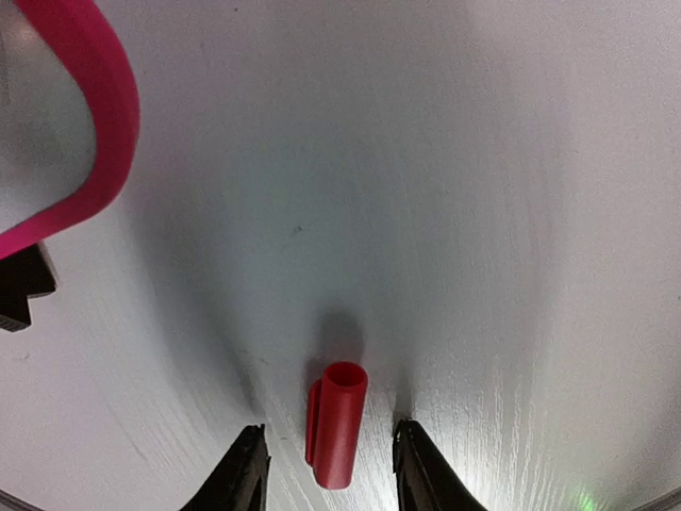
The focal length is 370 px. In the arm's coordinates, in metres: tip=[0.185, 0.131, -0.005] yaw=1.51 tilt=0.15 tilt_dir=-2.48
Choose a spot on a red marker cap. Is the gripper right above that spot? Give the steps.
Red marker cap: at (336, 394)
Where the gripper would land: (331, 440)
Offset right in the picture ≈ 0.002 m
Offset up in the picture ≈ 0.020 m
Picture right, in the arm's axes = (cos(yaw), sin(yaw)) = (cos(1.51), sin(1.51)) = (0.061, 0.998)
Picture up, in the arm's axes = (-sin(yaw), cos(yaw)) = (-0.998, 0.061)
Move = offset right × picture right + offset up × picture up = 0.002 × (0.061, 0.998) + 0.020 × (-0.998, 0.061) = (-0.020, 0.003) m
Target = tip + move = (0.185, 0.131) + (-0.020, 0.003) = (0.165, 0.134) m
Distance to move = √((-0.020)² + 0.003²) = 0.02022 m
Lined up (within 0.02 m)? 0.02022 ≥ 0.02, so no
